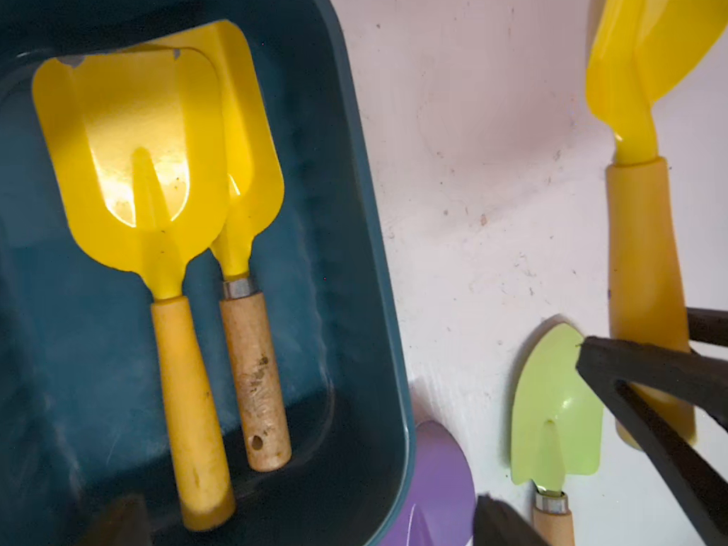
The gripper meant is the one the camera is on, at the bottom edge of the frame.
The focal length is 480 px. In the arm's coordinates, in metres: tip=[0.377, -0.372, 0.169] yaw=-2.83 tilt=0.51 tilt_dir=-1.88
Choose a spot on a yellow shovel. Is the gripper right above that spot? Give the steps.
Yellow shovel: at (131, 117)
Spot straight below the gripper: (211, 349)
Gap right in the picture ~ -0.035 m
Gap up in the picture ~ 0.098 m
Picture right, in the arm's axes = (cos(yaw), sin(yaw)) = (cos(-2.83), sin(-2.83)) = (-0.952, -0.307)
Picture up, in the arm's axes = (-sin(yaw), cos(yaw)) = (0.307, -0.952)
Move = gap right * picture right + gap up * picture up = -0.035 * (-0.952, -0.307) + 0.098 * (0.307, -0.952) = (0.063, -0.083) m
Target = tip + move = (0.377, -0.372) + (0.063, -0.083) = (0.440, -0.455) m
Distance to move = sqrt(0.063**2 + (-0.083)**2) = 0.104 m
Lined up (within 0.02 m)? 0.104 >= 0.02, so no
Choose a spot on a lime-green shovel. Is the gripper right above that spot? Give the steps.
Lime-green shovel: at (555, 406)
Spot straight below the gripper: (211, 349)
Gap right in the picture ~ 0.217 m
Gap up in the picture ~ -0.050 m
Picture right, in the arm's axes = (cos(yaw), sin(yaw)) = (cos(-2.83), sin(-2.83)) = (-0.952, -0.307)
Picture up, in the arm's axes = (-sin(yaw), cos(yaw)) = (0.307, -0.952)
Move = gap right * picture right + gap up * picture up = 0.217 * (-0.952, -0.307) + (-0.050) * (0.307, -0.952) = (-0.222, -0.019) m
Target = tip + move = (0.377, -0.372) + (-0.222, -0.019) = (0.155, -0.391) m
Distance to move = sqrt((-0.222)**2 + (-0.019)**2) = 0.223 m
Lined up (within 0.02 m)? 0.223 >= 0.02, so no
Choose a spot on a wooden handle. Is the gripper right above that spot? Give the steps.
Wooden handle: at (244, 312)
Spot straight below the gripper: (211, 349)
Gap right in the picture ~ 0.012 m
Gap up in the picture ~ 0.020 m
Picture right, in the arm's axes = (cos(yaw), sin(yaw)) = (cos(-2.83), sin(-2.83)) = (-0.952, -0.307)
Picture up, in the arm's axes = (-sin(yaw), cos(yaw)) = (0.307, -0.952)
Move = gap right * picture right + gap up * picture up = 0.012 * (-0.952, -0.307) + 0.020 * (0.307, -0.952) = (-0.005, -0.023) m
Target = tip + move = (0.377, -0.372) + (-0.005, -0.023) = (0.372, -0.395) m
Distance to move = sqrt((-0.005)**2 + (-0.023)**2) = 0.024 m
Lined up (within 0.02 m)? 0.024 >= 0.02, so no
